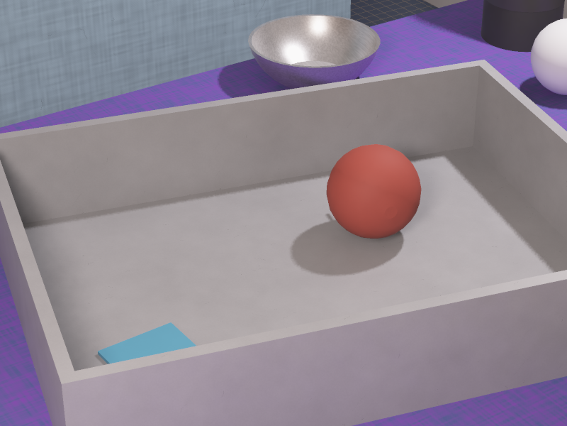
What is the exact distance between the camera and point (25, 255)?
2.719 feet

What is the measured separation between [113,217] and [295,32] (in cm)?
32.5

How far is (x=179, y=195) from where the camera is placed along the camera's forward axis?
103.3cm

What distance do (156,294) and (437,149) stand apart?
11.55 inches

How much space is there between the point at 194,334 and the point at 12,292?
0.440 ft

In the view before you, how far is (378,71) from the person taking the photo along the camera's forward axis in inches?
48.59

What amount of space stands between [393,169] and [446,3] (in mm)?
2424

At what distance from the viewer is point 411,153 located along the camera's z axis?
108.6cm

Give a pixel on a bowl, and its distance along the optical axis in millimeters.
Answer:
[313, 49], 1247 millimeters

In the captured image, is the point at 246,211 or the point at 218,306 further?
the point at 246,211

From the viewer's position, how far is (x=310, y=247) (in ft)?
3.185

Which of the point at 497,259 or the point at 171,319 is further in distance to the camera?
the point at 497,259

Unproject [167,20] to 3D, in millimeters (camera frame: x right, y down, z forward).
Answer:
(-131, -217, 1527)

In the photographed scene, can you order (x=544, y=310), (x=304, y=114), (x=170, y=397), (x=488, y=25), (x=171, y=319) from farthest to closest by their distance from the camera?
(x=488, y=25)
(x=304, y=114)
(x=171, y=319)
(x=544, y=310)
(x=170, y=397)

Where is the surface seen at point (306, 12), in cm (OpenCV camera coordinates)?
(2.8, -24.3, 163.5)

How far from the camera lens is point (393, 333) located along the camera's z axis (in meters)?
0.781

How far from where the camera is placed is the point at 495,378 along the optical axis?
827mm

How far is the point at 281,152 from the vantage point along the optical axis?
41.10 inches
